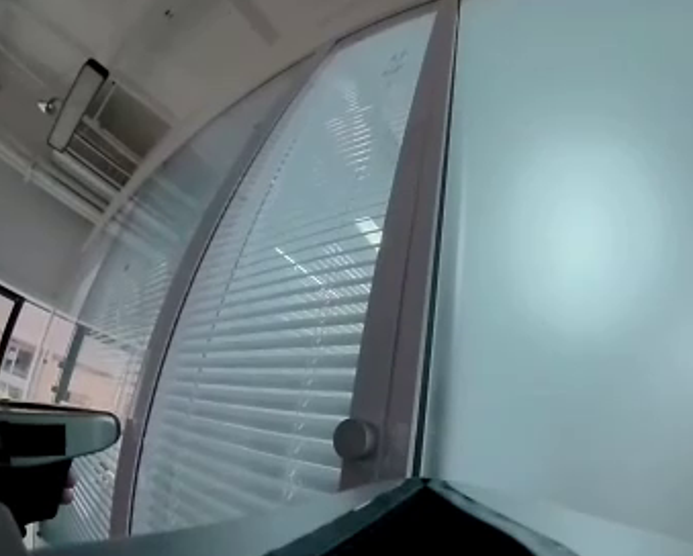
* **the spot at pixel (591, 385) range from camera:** 0.153 meters
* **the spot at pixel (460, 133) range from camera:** 0.366 meters
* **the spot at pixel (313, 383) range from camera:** 0.289 meters
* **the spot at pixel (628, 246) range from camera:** 0.184 meters
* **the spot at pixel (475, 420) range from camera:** 0.191 meters
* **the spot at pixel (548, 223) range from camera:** 0.239 meters
